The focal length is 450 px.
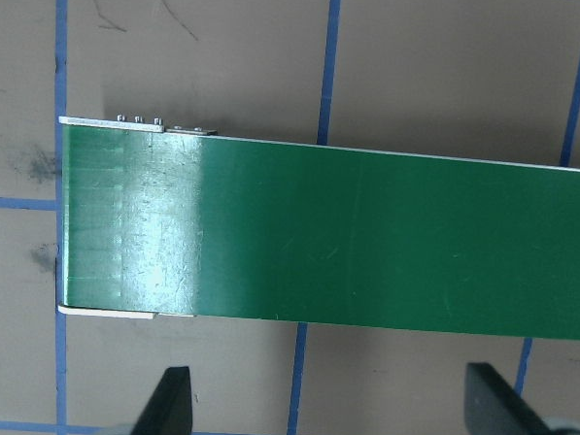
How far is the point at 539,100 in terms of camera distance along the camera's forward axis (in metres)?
0.43

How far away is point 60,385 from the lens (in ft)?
1.52

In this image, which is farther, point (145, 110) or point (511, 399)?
point (145, 110)

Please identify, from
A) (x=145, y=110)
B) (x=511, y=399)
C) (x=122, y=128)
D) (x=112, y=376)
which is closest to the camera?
(x=511, y=399)

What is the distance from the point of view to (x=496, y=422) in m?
0.12

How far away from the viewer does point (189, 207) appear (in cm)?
36.5

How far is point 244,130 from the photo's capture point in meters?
0.42

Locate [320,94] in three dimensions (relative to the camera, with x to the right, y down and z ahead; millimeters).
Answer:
(28, -115, 419)

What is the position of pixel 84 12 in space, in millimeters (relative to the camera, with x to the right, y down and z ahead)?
(-183, -183, 396)

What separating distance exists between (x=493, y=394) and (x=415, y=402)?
39.7 cm

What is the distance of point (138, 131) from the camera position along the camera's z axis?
351 millimetres

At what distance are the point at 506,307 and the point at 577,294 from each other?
67 millimetres

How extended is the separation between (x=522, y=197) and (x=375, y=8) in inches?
8.37

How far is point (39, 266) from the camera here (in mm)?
438

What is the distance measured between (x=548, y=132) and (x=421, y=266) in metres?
0.20

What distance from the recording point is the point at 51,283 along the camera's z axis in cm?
44.2

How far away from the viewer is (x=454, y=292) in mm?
389

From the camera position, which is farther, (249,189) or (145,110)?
(145,110)

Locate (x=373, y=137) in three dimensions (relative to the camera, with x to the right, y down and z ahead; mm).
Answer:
(80, -77, 429)

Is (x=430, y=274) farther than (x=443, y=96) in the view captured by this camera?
No

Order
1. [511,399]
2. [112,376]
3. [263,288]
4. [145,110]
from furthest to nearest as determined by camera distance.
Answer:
[112,376]
[145,110]
[263,288]
[511,399]

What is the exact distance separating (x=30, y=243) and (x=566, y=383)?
1.890 feet

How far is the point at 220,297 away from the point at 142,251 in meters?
0.07
